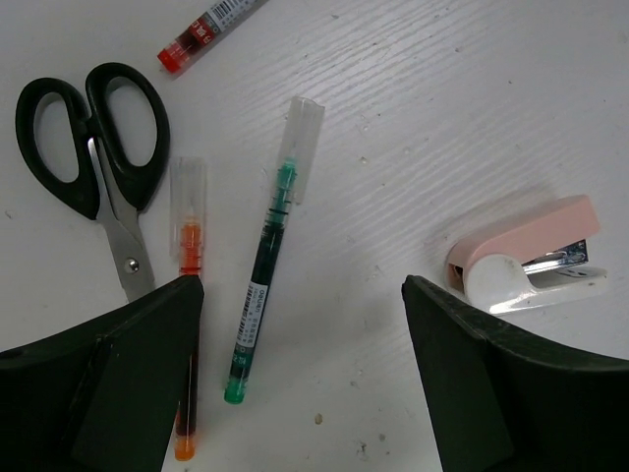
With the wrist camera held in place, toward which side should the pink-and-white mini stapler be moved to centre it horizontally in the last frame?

left

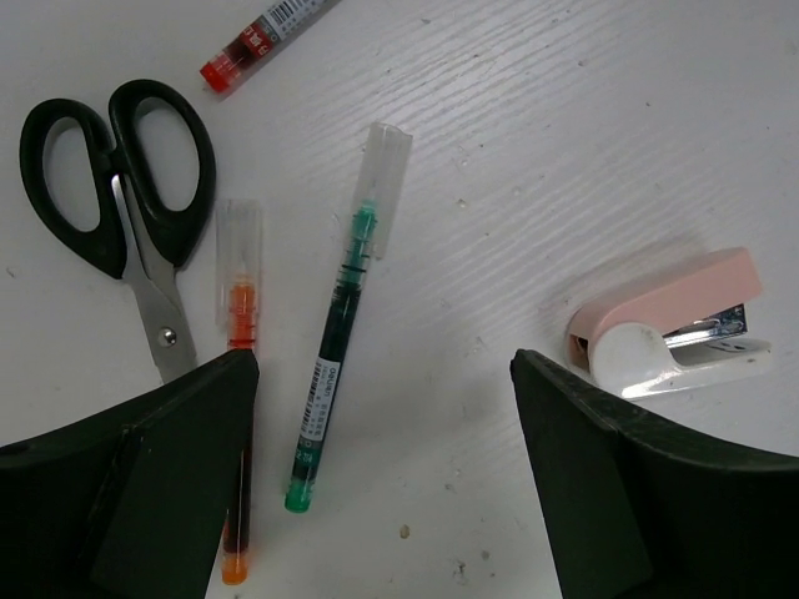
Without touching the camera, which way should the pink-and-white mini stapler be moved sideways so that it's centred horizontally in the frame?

left

